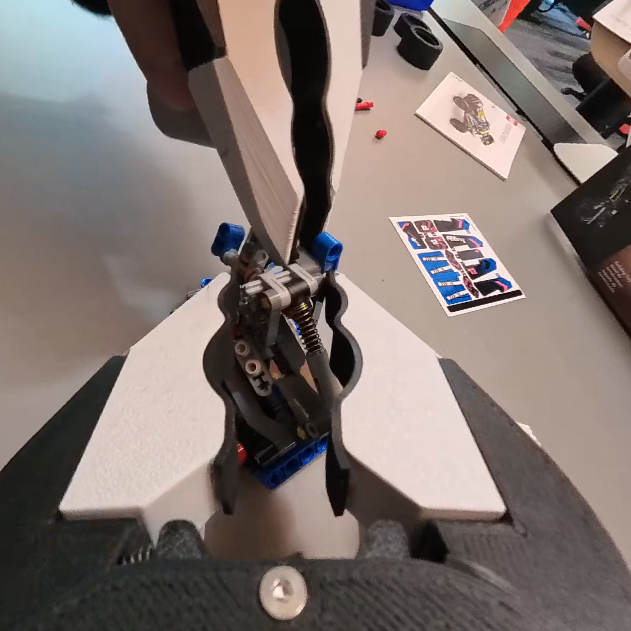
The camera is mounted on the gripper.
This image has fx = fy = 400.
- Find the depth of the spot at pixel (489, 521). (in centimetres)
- It's roughly 6.4cm from the lens.
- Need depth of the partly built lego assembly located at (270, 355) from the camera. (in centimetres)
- 14.0cm from the camera.
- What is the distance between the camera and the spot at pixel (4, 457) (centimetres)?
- Close to 12.3cm.
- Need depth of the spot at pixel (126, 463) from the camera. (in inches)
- It's roughly 2.6in from the lens.
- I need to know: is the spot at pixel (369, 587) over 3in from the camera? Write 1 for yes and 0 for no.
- 0
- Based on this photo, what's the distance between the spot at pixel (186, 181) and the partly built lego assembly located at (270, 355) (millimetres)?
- 130mm or so.
